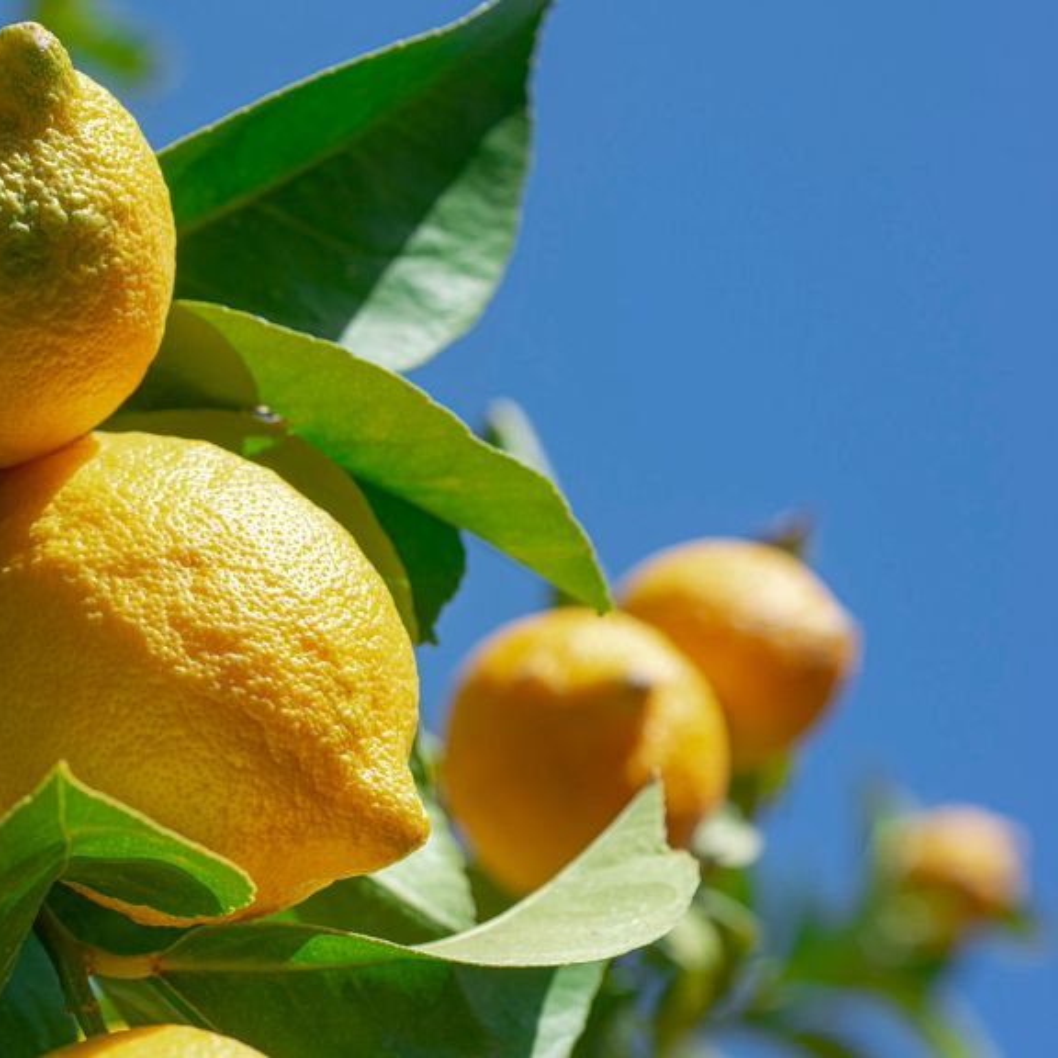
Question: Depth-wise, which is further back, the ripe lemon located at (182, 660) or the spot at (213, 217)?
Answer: spot at (213, 217)

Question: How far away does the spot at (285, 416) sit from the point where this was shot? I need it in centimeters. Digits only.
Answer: 46.6

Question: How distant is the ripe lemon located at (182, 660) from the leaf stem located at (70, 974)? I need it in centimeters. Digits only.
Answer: 6.5

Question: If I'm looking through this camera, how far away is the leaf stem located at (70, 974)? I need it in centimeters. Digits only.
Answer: 43.9

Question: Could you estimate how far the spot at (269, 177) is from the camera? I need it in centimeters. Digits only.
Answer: 50.2

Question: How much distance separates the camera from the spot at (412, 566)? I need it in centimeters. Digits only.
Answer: 49.1

